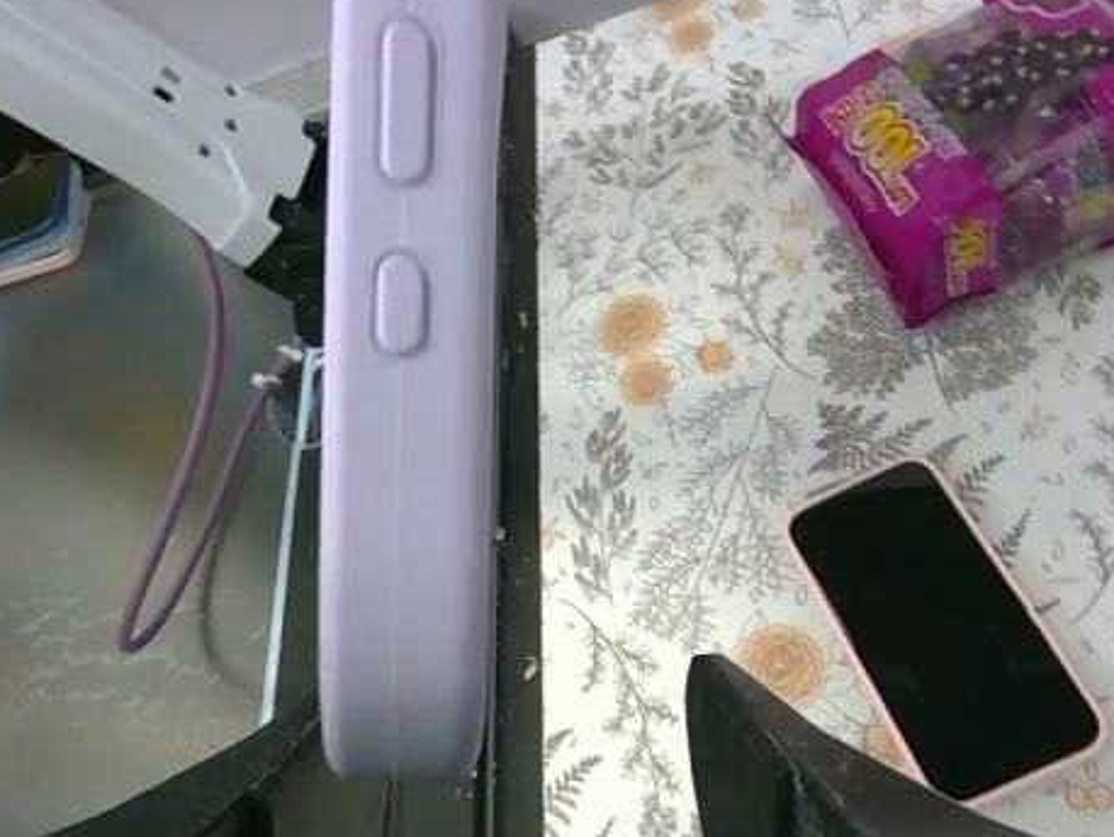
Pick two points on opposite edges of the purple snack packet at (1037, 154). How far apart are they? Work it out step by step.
Real size ≈ 12.5 cm
Edge pixels: (966, 16), (1087, 249)
Apparent size = √((1087 − 966)² + (249 − 16)²) = 263 px
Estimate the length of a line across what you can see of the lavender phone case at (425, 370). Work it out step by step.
Real size ≈ 1.2 cm
Edge pixels: (326, 368), (494, 372)
Apparent size = √((494 − 326)² + (372 − 368)²) = 168 px
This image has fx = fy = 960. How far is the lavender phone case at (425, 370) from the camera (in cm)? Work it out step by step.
Distance = focal length × real size ÷ apparent size = 960 × 1.2 ÷ 168 = 6.9 cm
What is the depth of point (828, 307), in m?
0.495
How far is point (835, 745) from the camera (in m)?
0.103
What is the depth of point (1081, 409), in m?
0.427
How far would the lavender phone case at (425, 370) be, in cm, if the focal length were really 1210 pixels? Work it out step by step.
Distance = focal length × real size ÷ apparent size = 1210 × 1.2 ÷ 168 = 8.6 cm
